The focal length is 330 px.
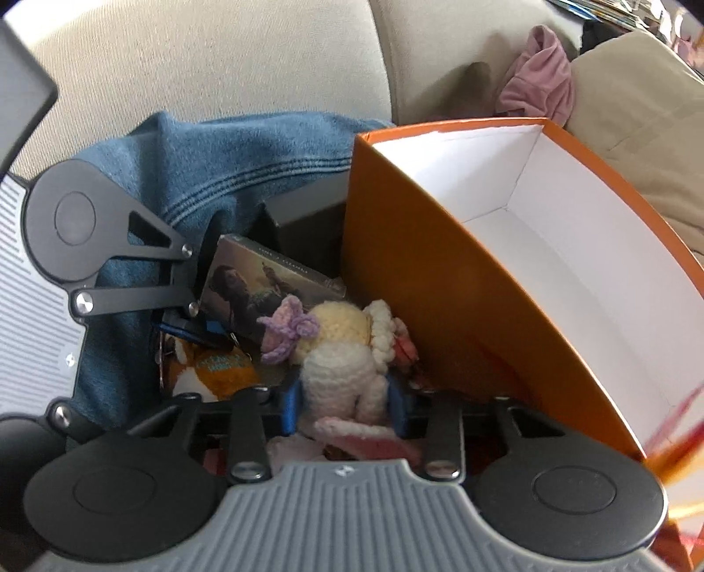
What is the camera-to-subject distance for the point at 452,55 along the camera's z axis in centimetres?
34.3

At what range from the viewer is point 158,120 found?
0.589 feet

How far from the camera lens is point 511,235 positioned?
27.8 cm

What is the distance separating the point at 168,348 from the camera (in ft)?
0.529

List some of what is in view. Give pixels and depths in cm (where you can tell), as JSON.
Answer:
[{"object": "cream crocheted doll", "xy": [339, 365], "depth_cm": 12.1}, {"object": "dark grey block", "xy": [304, 216], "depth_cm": 19.8}, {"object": "cream cushion", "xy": [637, 88]}, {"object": "lilac bow", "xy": [288, 323], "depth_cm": 15.9}, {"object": "crumpled pink cloth", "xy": [536, 79], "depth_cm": 34.3}, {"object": "picture case", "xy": [263, 286], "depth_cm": 18.8}]

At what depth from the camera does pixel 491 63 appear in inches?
14.59

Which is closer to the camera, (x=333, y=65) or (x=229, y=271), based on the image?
(x=229, y=271)

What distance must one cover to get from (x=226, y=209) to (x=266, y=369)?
0.106m

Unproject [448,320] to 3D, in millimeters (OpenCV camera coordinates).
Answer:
(43, 9, 142)

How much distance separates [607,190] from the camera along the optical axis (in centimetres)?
20.2

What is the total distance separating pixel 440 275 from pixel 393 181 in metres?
0.046

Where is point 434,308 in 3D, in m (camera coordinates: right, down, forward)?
(0.038, 0.004, 0.147)

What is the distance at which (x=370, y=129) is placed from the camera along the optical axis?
0.275 metres

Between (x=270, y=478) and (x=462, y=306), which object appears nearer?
(x=270, y=478)

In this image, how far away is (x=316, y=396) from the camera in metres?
0.119

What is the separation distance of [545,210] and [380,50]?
26.4 centimetres

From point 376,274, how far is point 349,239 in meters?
0.030

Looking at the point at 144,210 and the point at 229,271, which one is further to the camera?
the point at 229,271
